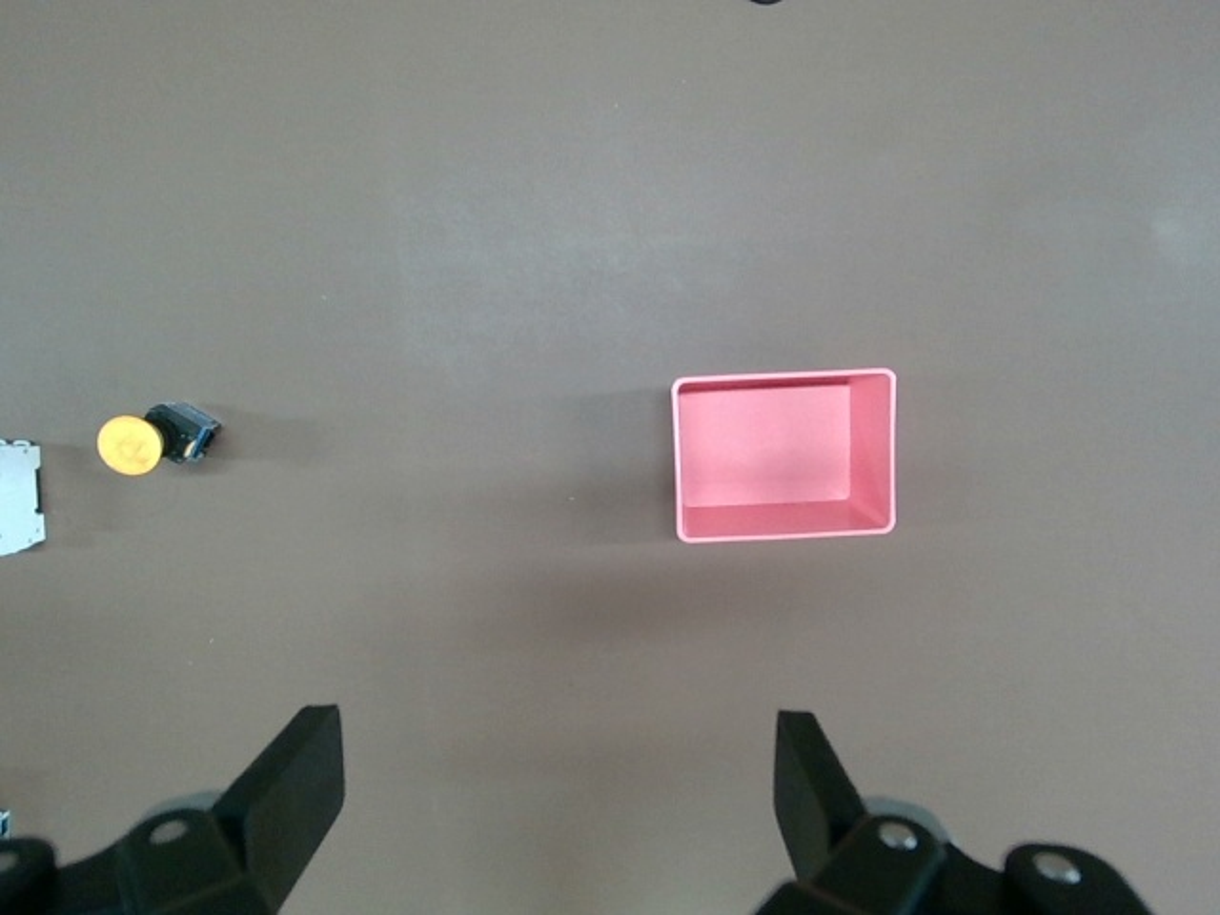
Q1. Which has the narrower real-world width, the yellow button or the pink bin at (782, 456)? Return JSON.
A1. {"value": "yellow button"}

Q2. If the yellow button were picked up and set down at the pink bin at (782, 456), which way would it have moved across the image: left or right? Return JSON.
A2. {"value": "right"}

